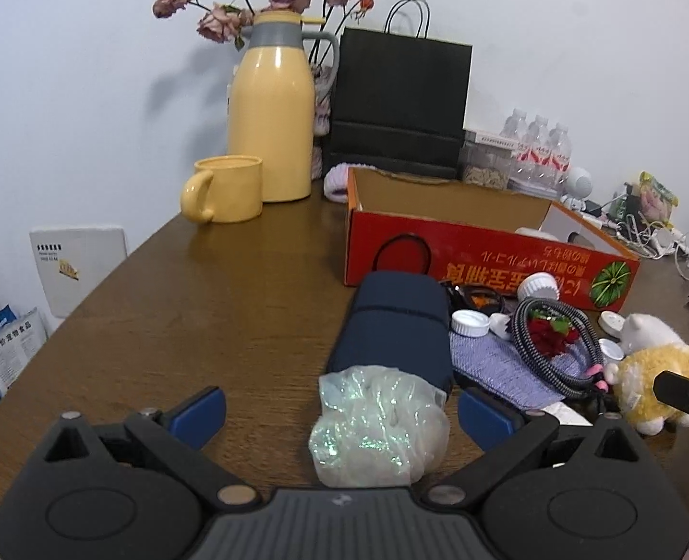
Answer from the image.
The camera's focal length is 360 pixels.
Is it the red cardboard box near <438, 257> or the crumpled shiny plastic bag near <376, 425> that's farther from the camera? the red cardboard box
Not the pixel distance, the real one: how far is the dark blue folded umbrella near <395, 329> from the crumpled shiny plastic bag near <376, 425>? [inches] 3.9 in
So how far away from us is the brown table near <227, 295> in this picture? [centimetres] 29.3 cm
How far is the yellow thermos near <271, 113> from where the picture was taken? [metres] 0.475 m
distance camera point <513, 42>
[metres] 0.627 m
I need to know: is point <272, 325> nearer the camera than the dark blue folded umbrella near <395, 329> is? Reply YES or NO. NO
